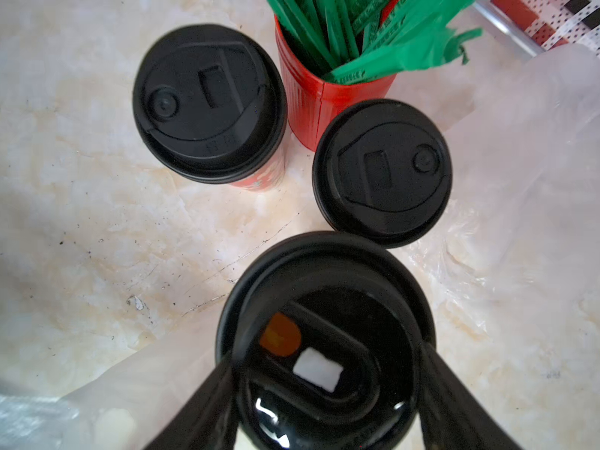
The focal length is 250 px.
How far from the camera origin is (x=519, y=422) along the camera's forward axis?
12.41 inches

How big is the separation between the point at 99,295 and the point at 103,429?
0.145m

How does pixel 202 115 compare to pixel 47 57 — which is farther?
pixel 47 57

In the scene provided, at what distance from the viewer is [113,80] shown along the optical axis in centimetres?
33.1

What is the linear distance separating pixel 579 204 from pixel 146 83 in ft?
1.681

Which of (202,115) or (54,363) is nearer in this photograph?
(202,115)

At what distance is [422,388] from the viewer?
0.083 metres

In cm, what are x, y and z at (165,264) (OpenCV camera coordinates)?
(-16.3, 4.4, 32.6)

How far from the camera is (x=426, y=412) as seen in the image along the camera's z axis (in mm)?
81

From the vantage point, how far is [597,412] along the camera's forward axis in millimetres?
315

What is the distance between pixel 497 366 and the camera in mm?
317

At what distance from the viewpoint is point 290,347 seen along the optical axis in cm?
9.4

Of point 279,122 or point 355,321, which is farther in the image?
point 279,122

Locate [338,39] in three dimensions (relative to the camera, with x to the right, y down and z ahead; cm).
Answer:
(3.2, -14.0, 20.0)

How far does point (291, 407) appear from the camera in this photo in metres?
0.093

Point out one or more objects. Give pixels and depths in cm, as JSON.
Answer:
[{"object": "milk tea cup", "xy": [326, 311], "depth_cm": 9.3}]

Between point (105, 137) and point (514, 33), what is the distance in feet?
1.888

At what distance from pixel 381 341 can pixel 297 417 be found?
4.0cm
